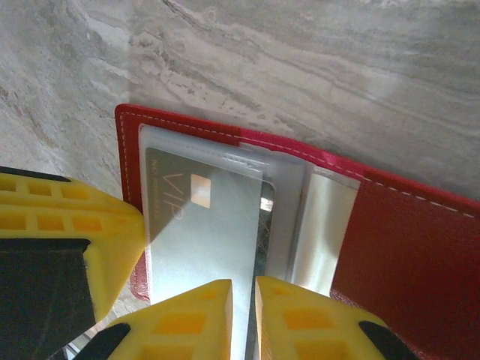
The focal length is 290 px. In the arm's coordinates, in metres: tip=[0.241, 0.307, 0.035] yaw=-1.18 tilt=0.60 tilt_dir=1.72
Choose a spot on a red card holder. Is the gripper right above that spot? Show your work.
Red card holder: pixel (404, 247)
Spot straight below the gripper: (256, 279)
Gap right in the picture ≈ 0.041 m
Gap up in the picture ≈ 0.021 m
Picture right, in the arm's axes = (cos(yaw), sin(yaw)) = (cos(-1.18), sin(-1.18)) = (0.381, -0.925)
Picture up, in the arm's axes = (-sin(yaw), cos(yaw)) = (0.925, 0.381)
Move = gap right * picture right + gap up * picture up = 0.041 * (0.381, -0.925) + 0.021 * (0.925, 0.381) = (0.035, -0.030) m
Target = tip + move = (0.241, 0.307) + (0.035, -0.030) = (0.276, 0.277) m
Length of the move = sqrt(0.035^2 + (-0.030)^2) = 0.046 m
Lined up (within 0.02 m)? 0.046 >= 0.02, so no
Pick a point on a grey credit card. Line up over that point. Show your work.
Grey credit card: pixel (209, 225)
Spot straight below the gripper: (256, 279)
Gap right in the picture ≈ -0.019 m
Gap up in the picture ≈ 0.015 m
Picture right, in the arm's axes = (cos(yaw), sin(yaw)) = (cos(-1.18), sin(-1.18)) = (0.381, -0.925)
Picture up, in the arm's axes = (-sin(yaw), cos(yaw)) = (0.925, 0.381)
Move = gap right * picture right + gap up * picture up = -0.019 * (0.381, -0.925) + 0.015 * (0.925, 0.381) = (0.007, 0.023) m
Target = tip + move = (0.241, 0.307) + (0.007, 0.023) = (0.248, 0.330) m
Length of the move = sqrt(0.007^2 + 0.023^2) = 0.024 m
Lined up already (within 0.02 m)? 0.024 >= 0.02, so no
